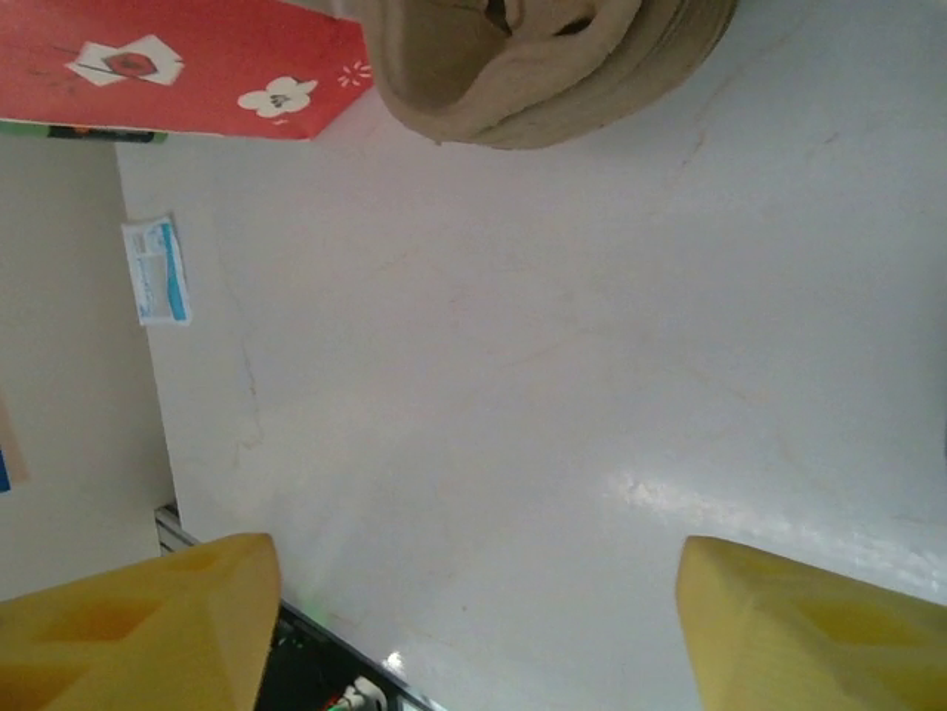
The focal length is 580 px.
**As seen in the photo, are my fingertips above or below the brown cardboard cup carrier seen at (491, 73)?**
Below

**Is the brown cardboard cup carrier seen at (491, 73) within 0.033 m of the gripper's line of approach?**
No

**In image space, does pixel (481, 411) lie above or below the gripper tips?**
Above

